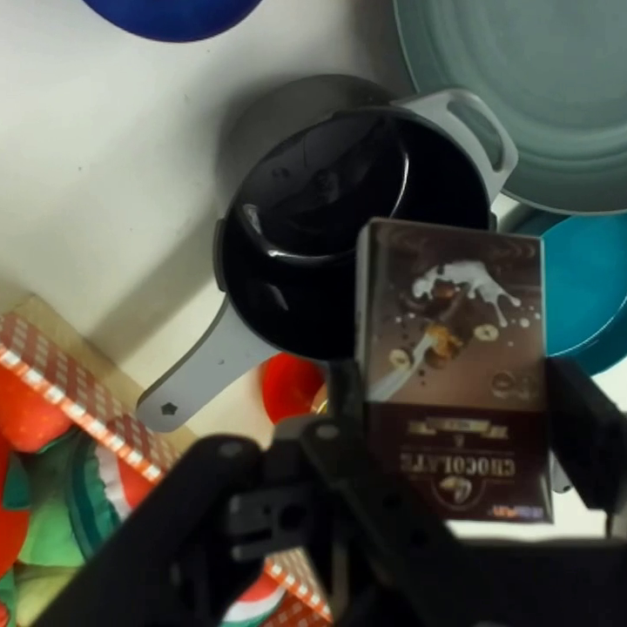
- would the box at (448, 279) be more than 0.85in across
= yep
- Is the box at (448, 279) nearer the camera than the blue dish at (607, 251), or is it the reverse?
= box
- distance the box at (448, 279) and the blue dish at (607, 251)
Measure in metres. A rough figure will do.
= 0.28
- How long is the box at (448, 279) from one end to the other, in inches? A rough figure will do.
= 3
